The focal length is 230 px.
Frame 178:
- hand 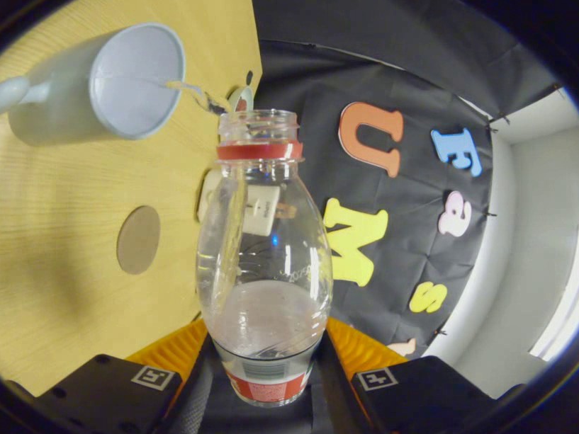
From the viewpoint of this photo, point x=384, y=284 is 36 in away.
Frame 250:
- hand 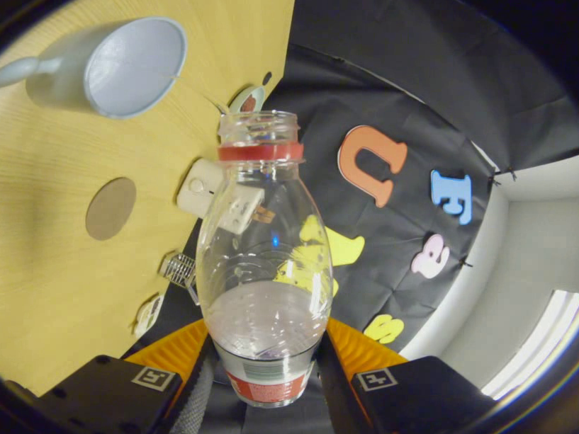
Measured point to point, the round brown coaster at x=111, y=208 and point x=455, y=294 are 75 in apart.
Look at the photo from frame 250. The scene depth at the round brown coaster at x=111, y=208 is 11 in.
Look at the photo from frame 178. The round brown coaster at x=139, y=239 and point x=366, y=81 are 41 in apart.
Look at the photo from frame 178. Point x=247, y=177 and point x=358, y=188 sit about 32 in from each other.
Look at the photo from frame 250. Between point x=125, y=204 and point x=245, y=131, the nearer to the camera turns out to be point x=245, y=131.
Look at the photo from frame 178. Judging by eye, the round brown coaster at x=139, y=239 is 12 in from the camera.
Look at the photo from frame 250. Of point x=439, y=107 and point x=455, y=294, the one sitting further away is point x=455, y=294.
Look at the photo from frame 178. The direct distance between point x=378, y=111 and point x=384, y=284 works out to 33 in.
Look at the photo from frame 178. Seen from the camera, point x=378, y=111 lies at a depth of 33 in.
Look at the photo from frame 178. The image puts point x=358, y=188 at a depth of 33 in.
